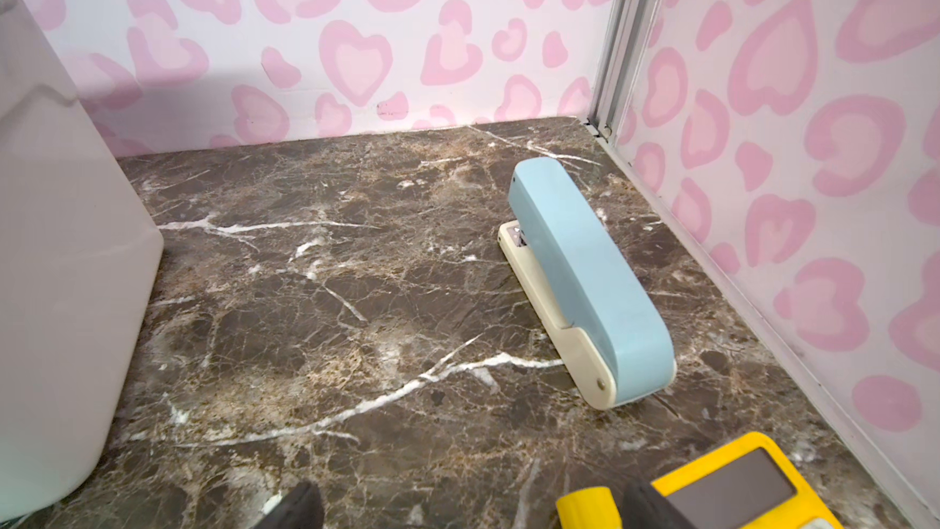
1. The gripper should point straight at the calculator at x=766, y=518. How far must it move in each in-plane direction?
right by 12.9 cm, down by 6.2 cm
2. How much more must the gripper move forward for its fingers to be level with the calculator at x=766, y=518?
3.5 cm
